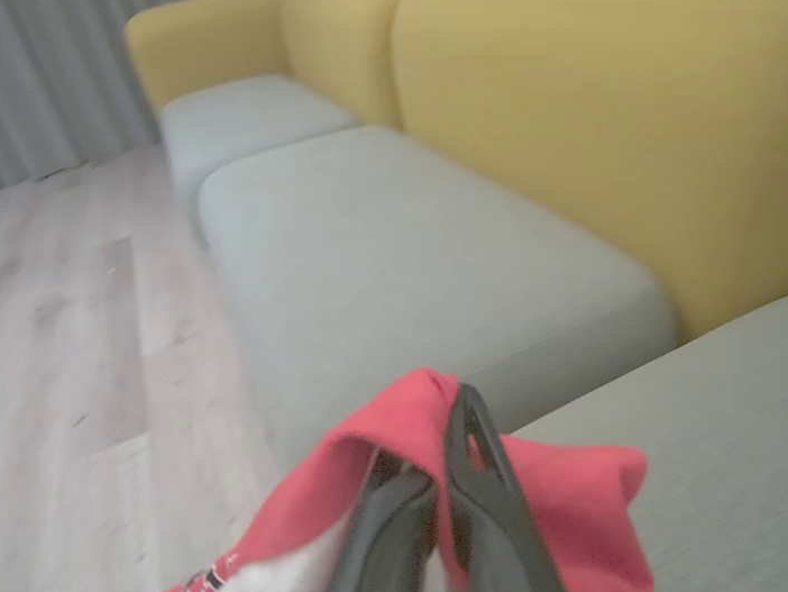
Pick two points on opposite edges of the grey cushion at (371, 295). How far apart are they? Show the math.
Real size ≈ 56.9 cm
Endpoints: (241, 334), (583, 232)
Size in pixels = sqrt((583 - 241)^2 + (334 - 232)^2) = 357 px
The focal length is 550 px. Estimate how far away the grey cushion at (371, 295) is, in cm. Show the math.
Depth = focal length * real size / size in pixels = 550 * 56.9 / 357 = 87.7 cm
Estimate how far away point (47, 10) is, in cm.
271.0
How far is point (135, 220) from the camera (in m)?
2.229
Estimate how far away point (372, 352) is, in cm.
70.3
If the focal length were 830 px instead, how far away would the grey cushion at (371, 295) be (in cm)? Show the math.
Depth = focal length * real size / size in pixels = 830 * 56.9 / 357 = 132.3 cm
